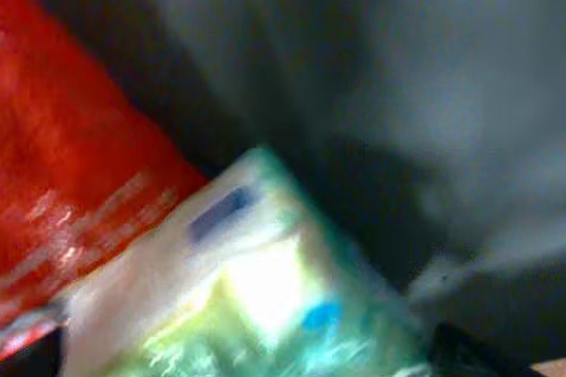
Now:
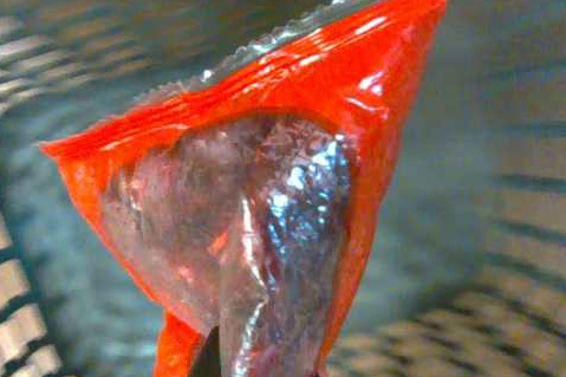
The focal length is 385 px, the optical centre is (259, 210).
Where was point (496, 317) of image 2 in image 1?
out of view
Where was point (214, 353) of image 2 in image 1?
on the gripper
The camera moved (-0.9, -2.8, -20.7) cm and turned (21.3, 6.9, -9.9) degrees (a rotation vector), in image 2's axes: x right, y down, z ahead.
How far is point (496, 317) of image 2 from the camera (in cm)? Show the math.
Match in image 1: out of view, so can't triangulate
Estimated depth ≈ 27.4 cm
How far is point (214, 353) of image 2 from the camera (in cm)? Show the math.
Match in image 1: it moves with the camera, so can't triangulate
Estimated depth ≈ 7.4 cm
